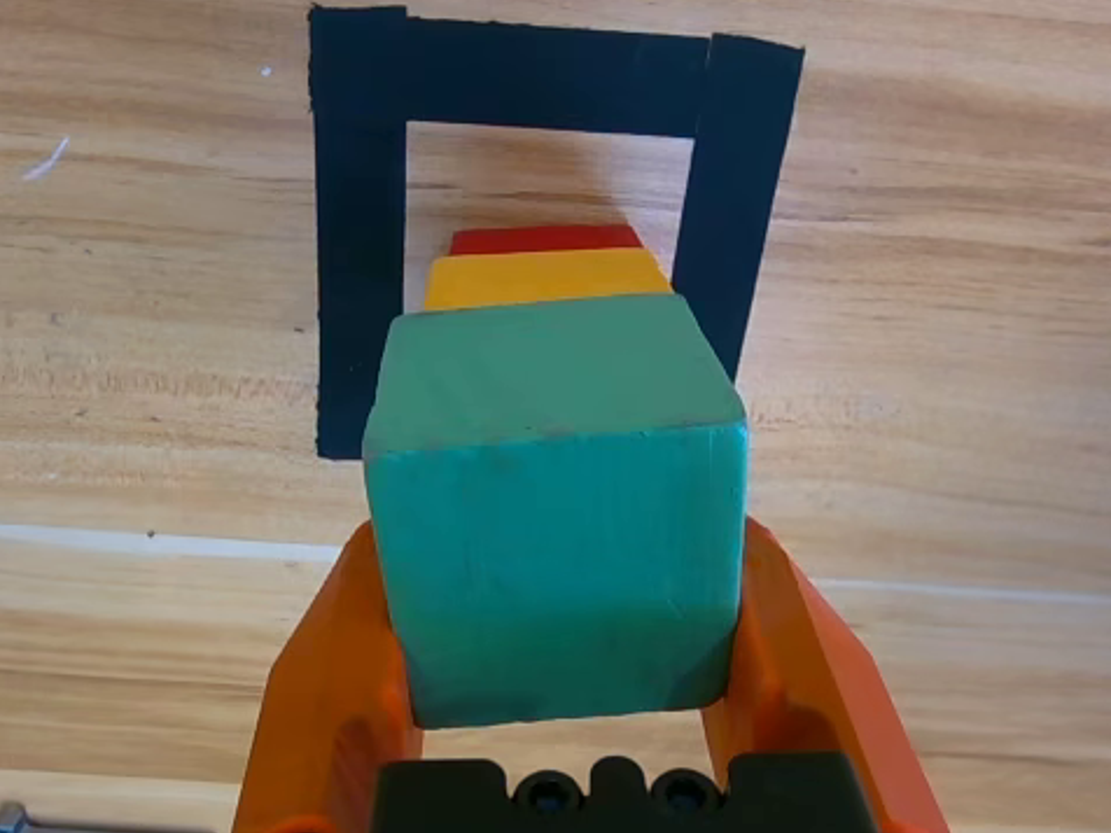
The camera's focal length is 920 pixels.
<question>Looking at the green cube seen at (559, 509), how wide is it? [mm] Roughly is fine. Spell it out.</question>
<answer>Forty millimetres.</answer>
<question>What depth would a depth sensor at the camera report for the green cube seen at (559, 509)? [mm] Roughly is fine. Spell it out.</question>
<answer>One hundred millimetres.</answer>
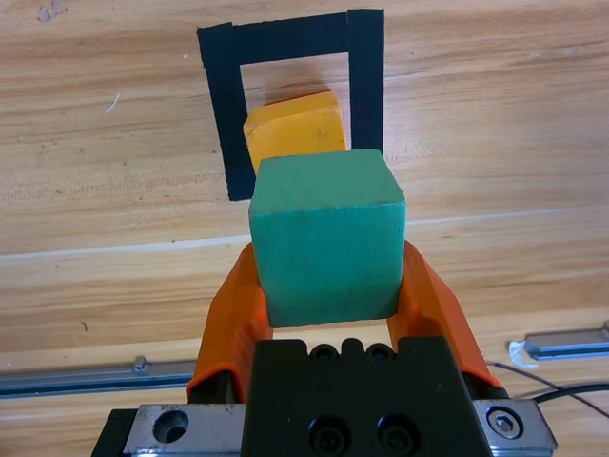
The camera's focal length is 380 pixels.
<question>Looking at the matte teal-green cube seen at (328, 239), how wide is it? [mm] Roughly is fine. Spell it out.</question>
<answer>Forty millimetres.</answer>
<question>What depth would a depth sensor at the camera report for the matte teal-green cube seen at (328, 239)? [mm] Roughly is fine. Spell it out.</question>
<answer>One hundred millimetres.</answer>
